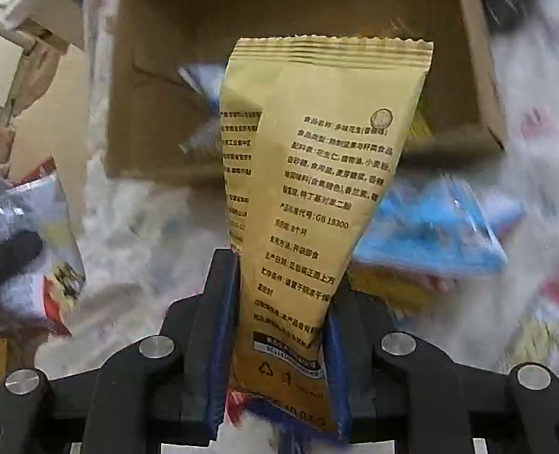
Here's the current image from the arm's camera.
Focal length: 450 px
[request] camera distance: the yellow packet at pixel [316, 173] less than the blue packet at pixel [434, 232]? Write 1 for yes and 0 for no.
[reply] 1
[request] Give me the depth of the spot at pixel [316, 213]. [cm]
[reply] 9.4cm
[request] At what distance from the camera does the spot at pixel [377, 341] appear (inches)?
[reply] 3.3in
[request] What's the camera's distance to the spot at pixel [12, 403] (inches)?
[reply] 2.5in
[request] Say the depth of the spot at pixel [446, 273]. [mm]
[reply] 192mm
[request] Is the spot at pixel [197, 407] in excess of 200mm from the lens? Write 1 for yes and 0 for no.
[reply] 0
